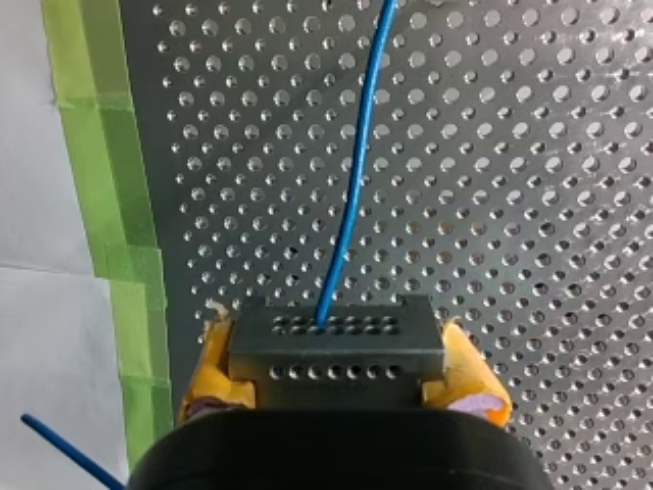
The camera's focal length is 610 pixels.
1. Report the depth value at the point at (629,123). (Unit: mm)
347 millimeters.
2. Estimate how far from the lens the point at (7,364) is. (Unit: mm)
492 millimeters.
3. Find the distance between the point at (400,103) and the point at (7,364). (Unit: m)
0.372 meters.
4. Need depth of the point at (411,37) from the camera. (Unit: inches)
13.7 inches.
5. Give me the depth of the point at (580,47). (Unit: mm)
337 millimeters.
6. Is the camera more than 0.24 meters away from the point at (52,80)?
Yep.
